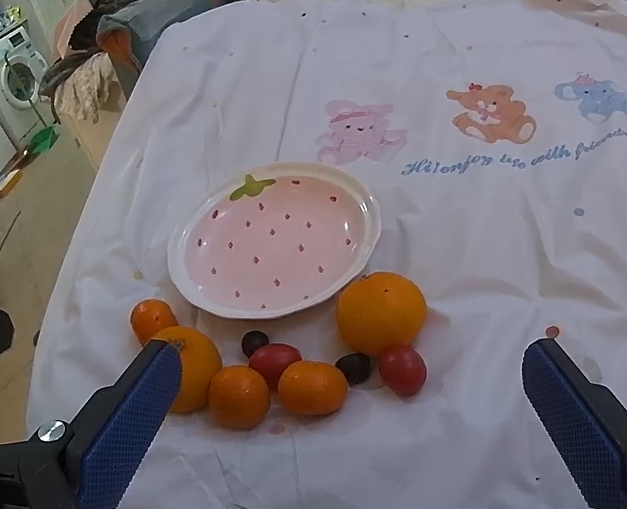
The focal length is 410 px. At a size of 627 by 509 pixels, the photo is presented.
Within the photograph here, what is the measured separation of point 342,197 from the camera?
40.5cm

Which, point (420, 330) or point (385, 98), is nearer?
point (420, 330)

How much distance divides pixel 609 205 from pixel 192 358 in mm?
372

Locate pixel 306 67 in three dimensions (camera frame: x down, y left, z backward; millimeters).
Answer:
(-297, 16, -612)

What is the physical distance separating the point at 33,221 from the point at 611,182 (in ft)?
6.670

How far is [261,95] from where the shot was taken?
58.8cm

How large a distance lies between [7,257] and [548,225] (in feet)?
6.299

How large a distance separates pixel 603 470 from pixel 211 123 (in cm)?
58.9

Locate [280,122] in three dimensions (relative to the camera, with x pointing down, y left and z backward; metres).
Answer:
(-0.175, 0.047, -0.532)

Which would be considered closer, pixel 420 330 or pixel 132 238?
pixel 420 330

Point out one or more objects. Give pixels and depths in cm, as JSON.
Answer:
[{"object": "fruits", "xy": [303, 370], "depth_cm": 25.7}, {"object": "bed", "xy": [603, 249], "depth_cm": 27.9}, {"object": "empty plate", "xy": [209, 289], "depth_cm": 35.6}]

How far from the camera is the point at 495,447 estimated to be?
0.202 meters

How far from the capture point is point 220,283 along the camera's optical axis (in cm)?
36.7

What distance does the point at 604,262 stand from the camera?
0.272 metres

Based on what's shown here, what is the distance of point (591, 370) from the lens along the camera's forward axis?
21.3 centimetres

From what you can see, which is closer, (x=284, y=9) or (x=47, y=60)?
(x=284, y=9)

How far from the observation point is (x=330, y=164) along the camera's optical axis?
1.497 ft

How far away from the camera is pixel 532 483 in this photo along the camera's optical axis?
186mm
